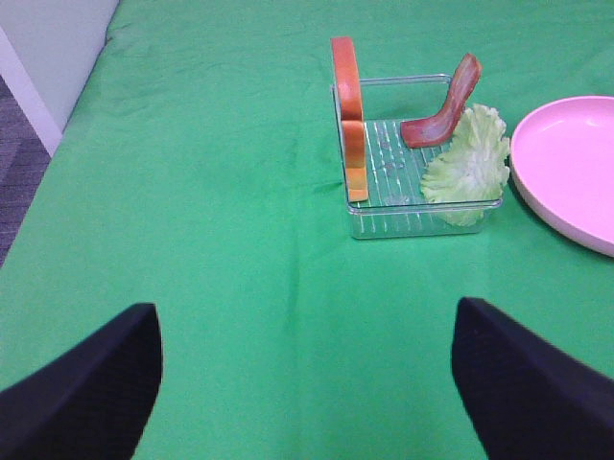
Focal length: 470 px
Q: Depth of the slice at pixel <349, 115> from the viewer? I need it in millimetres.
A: roughly 399 mm
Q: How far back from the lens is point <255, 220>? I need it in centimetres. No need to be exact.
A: roughly 46 cm
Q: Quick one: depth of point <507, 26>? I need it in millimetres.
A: roughly 680 mm
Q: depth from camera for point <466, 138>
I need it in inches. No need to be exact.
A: roughly 18 in
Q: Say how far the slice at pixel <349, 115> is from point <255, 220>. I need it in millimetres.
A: roughly 140 mm
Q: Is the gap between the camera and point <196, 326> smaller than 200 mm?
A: no
